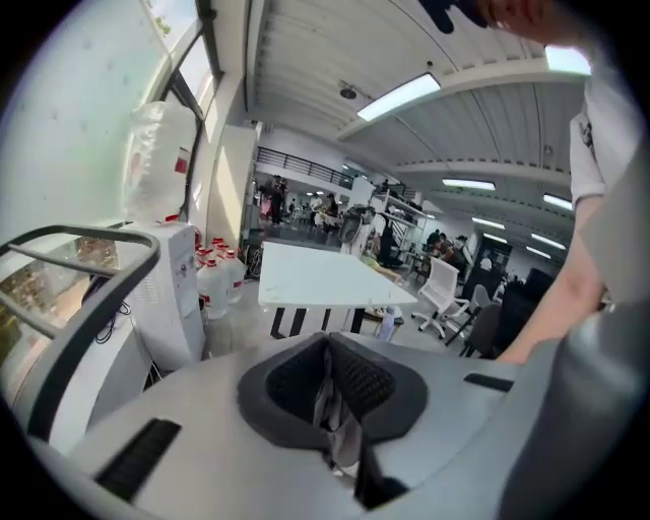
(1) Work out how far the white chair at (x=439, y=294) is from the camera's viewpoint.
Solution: 152.6cm
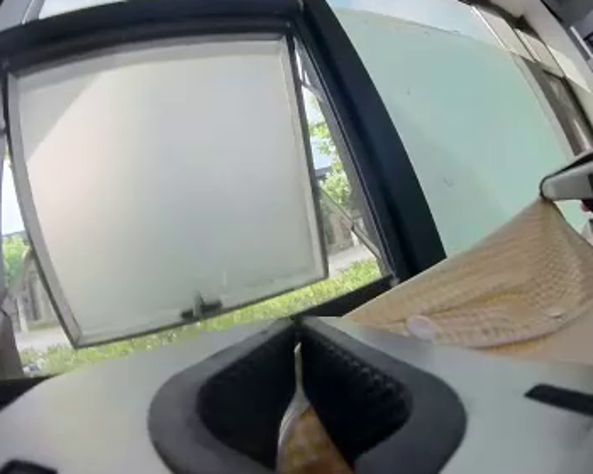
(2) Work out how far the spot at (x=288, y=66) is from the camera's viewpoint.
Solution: 61.3cm
